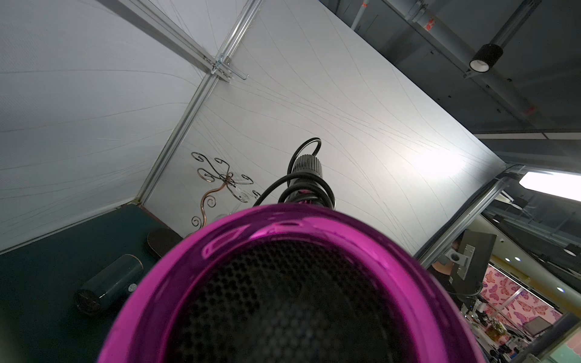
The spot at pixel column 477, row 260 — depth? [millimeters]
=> 666 millimeters
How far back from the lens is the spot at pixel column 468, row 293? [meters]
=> 0.640 meters
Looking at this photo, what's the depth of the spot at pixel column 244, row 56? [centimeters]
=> 72.7 centimeters
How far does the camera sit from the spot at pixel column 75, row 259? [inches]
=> 19.8 inches
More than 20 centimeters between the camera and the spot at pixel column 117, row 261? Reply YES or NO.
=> YES
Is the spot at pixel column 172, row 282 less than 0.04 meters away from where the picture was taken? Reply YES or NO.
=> NO
